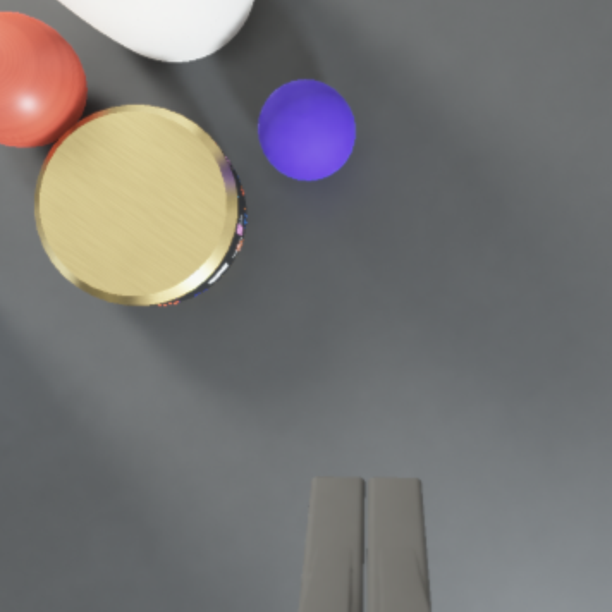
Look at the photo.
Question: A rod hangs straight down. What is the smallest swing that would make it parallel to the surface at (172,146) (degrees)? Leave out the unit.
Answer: 90

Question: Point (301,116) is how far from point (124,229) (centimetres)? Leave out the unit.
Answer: 9

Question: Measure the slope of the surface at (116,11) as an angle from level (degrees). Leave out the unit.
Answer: 86

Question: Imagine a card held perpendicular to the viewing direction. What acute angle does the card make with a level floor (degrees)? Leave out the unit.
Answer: 3

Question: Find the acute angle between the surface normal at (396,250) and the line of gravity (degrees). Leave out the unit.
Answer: 0

